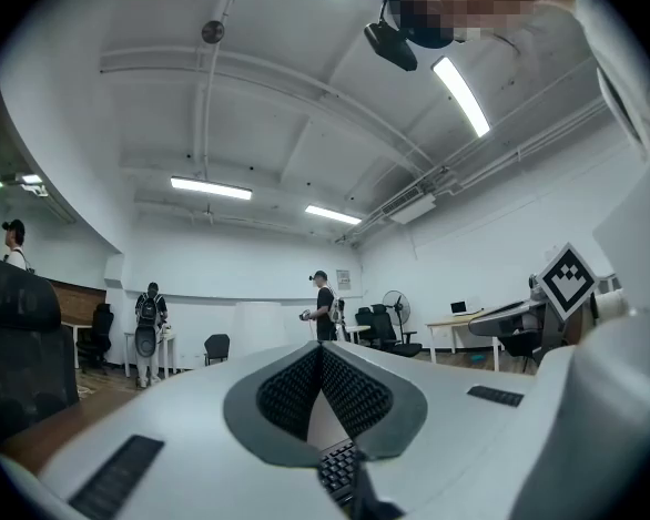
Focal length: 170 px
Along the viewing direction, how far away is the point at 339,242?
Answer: Around 493 cm.
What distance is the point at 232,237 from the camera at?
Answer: Around 356 cm.
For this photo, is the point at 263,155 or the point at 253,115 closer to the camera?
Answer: The point at 253,115.
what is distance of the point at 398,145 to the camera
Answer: Around 247 cm.
